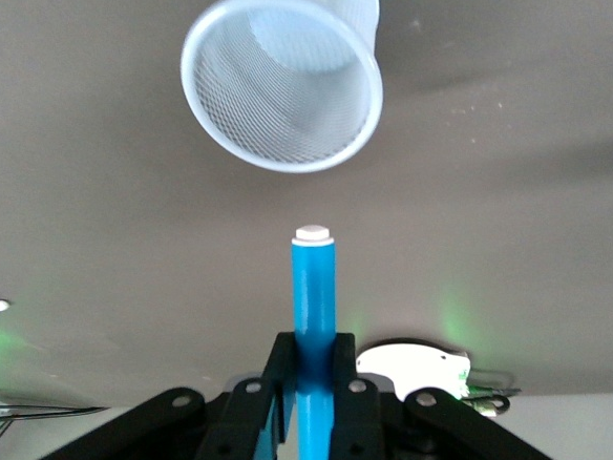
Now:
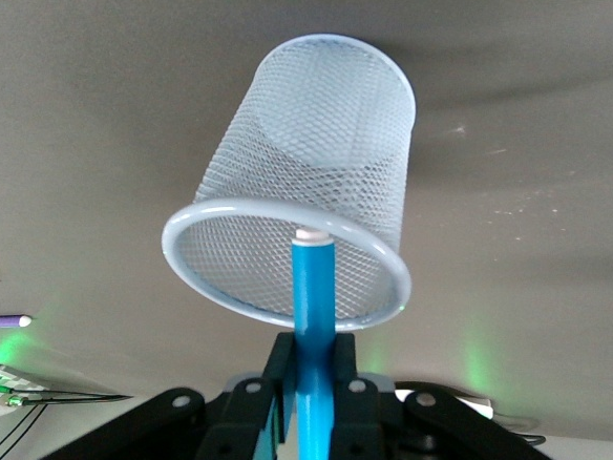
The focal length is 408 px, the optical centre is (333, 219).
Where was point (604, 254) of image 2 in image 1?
[546, 152]
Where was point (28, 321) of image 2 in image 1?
[6, 307]
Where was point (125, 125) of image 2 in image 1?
[125, 39]
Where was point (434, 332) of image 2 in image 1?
[409, 268]
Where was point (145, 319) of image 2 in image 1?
[129, 288]
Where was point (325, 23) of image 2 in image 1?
out of view
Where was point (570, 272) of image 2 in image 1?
[521, 177]
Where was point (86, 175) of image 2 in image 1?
[83, 103]
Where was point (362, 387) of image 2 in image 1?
on the gripper
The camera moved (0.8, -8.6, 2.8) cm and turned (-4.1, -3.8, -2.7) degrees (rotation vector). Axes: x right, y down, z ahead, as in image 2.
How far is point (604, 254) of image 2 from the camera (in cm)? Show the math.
In image 1: (546, 152)
Lens distortion: small
Without the rotation = (546, 152) rotated by (4.1, 3.8, 2.7) degrees = (589, 130)
Disparity in y = 130 − 254 = -124 px
Pixels from centre = 130 − 219 = -89 px
Depth = (focal length × move down − pixels from centre × move ahead) ÷ disparity = (408 × (-8.6) − (-89) × 2.8) ÷ (-124) = (-3508.8 − (-249.2)) ÷ (-124) = -3259.6 ÷ (-124) = 26.3 cm
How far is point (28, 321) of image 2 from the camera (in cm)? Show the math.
In image 1: (6, 307)
Lens distortion: small
Without the rotation = (6, 307) rotated by (4.1, 3.8, 2.7) degrees = (49, 259)
Disparity in y = 259 − 321 = -62 px
Pixels from centre = 259 − 219 = 40 px
Depth = (focal length × move down − pixels from centre × move ahead) ÷ disparity = (408 × (-8.6) − 40 × 2.8) ÷ (-62) = (-3508.8 − 112) ÷ (-62) = -3620.8 ÷ (-62) = 58.4 cm
